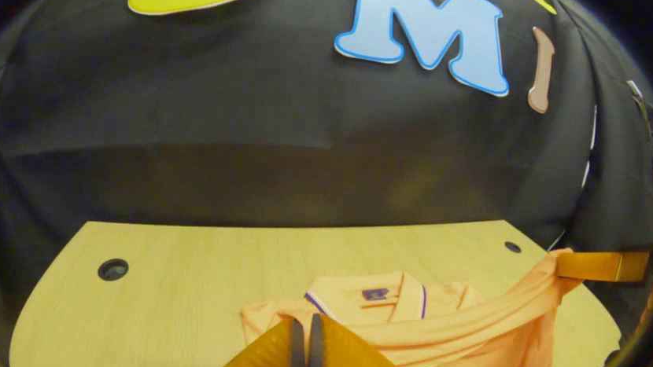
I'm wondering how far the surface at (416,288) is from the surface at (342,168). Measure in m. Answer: The surface at (416,288) lies at a distance from the surface at (342,168) of about 0.266 metres.
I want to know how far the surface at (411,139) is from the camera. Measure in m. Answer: The range from the camera to the surface at (411,139) is 0.464 metres.
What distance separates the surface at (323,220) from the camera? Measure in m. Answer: Seen from the camera, the surface at (323,220) lies at a depth of 0.498 metres.
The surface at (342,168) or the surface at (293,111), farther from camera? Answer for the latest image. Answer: Comparing the surface at (293,111) and the surface at (342,168), the more distant object is the surface at (342,168).
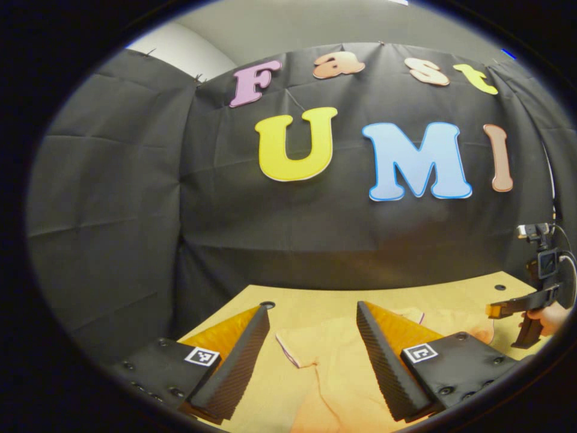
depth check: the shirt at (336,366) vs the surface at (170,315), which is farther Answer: Between the shirt at (336,366) and the surface at (170,315), the one lying at greater depth is the surface at (170,315).
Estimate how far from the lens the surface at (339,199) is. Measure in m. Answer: Looking through the camera, the surface at (339,199) is about 0.657 metres away.
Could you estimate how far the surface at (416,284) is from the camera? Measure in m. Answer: In this image, the depth of the surface at (416,284) is roughly 0.574 metres.
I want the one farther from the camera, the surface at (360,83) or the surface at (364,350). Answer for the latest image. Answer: Between the surface at (364,350) and the surface at (360,83), the one that lies farther from the camera is the surface at (360,83).
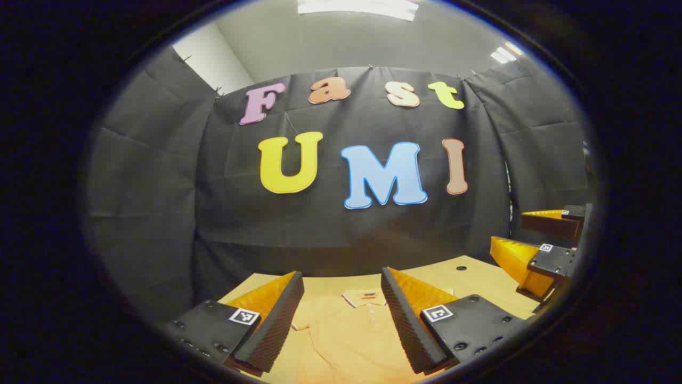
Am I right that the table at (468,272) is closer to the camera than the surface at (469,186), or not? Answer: yes
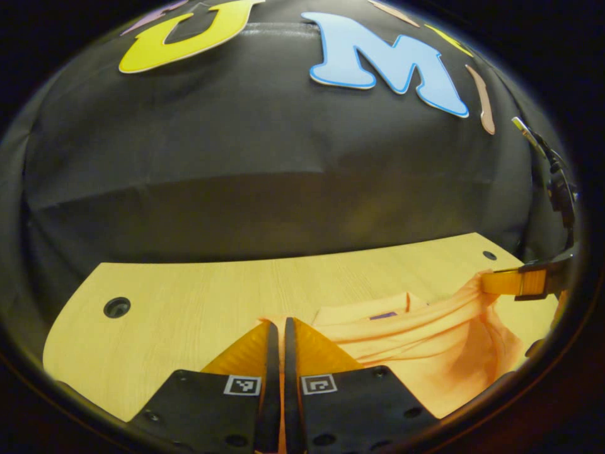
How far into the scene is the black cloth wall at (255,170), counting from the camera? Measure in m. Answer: The camera depth at the black cloth wall at (255,170) is 0.302 metres.
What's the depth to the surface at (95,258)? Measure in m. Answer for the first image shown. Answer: As far as I can tell, the surface at (95,258) is 0.277 metres from the camera.
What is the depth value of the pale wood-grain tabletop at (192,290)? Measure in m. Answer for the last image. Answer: The range from the camera to the pale wood-grain tabletop at (192,290) is 0.269 metres.
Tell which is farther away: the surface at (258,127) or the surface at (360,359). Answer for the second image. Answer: Between the surface at (360,359) and the surface at (258,127), the one that lies farther from the camera is the surface at (258,127).
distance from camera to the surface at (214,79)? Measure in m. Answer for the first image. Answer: The distance from the camera to the surface at (214,79) is 0.345 metres.
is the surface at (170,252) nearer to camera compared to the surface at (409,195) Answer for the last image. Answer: yes
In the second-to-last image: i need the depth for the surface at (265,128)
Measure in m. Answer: Along the camera's viewing axis, the surface at (265,128) is 0.841 metres out.
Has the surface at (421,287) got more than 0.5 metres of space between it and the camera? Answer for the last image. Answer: no
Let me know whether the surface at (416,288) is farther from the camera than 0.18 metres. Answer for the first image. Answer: yes
